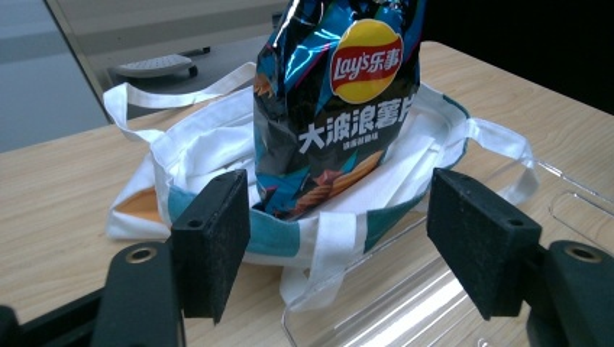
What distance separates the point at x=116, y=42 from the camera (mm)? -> around 1233 mm
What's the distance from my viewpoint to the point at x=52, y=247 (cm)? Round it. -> around 30 cm
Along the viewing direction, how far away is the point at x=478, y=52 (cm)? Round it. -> around 142 cm
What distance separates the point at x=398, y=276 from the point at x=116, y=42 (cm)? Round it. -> around 141 cm
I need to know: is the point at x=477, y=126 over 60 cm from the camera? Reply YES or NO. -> NO
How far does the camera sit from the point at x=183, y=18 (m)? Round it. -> around 1.30 m
